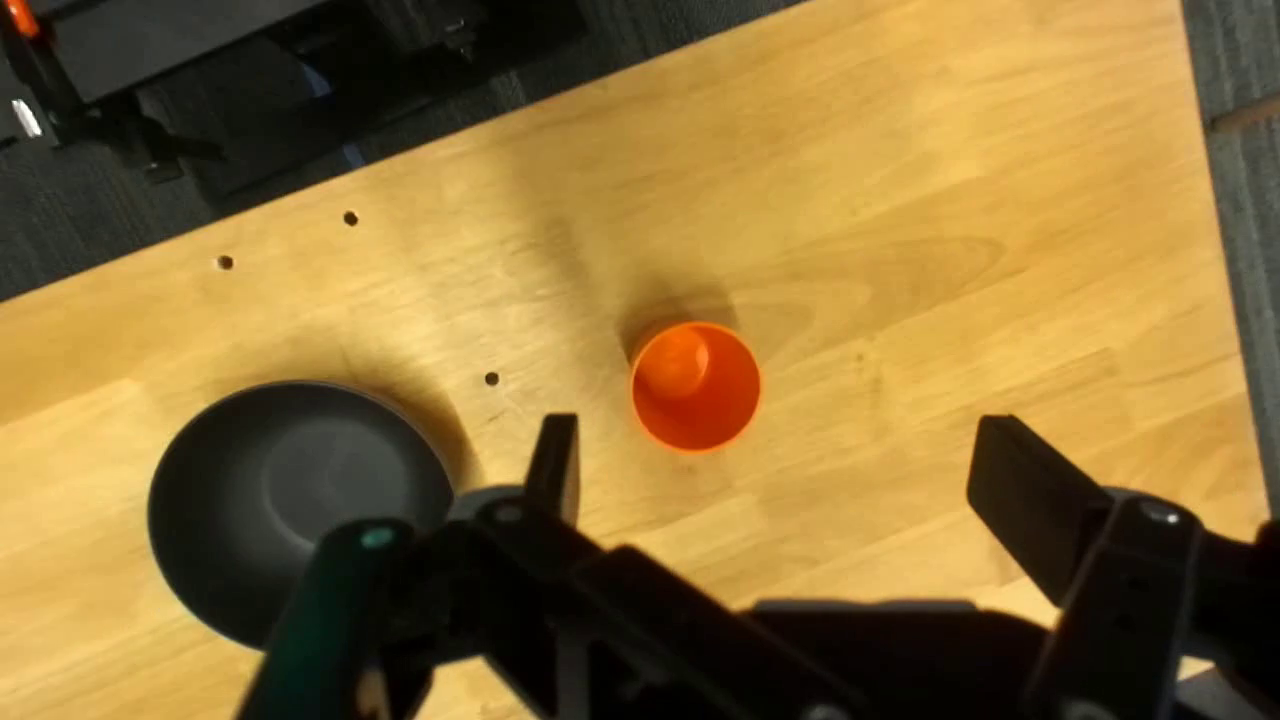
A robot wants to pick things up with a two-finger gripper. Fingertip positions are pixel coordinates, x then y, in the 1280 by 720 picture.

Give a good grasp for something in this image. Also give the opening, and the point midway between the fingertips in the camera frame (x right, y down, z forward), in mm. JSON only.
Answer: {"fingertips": [[683, 393], [753, 442]], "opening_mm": 59, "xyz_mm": [50, 36, 479]}

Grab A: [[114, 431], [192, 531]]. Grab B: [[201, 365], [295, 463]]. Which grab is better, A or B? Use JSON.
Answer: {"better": "B", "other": "finger_hits_object"}

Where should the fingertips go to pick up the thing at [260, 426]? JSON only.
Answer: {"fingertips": [[220, 379], [281, 453]]}

